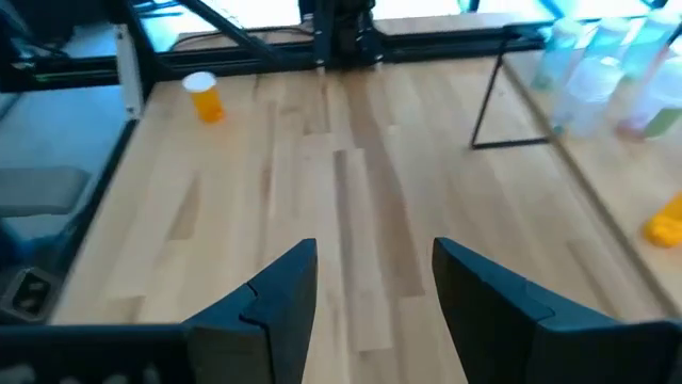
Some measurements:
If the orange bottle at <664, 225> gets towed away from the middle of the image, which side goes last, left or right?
Left
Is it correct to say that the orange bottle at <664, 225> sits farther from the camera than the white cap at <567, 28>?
No
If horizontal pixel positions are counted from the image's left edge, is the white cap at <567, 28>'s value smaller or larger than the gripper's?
Larger
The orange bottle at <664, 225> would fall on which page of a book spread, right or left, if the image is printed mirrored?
Left
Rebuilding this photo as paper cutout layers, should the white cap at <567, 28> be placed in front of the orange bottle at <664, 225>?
No
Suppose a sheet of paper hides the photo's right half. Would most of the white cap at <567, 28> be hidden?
Yes
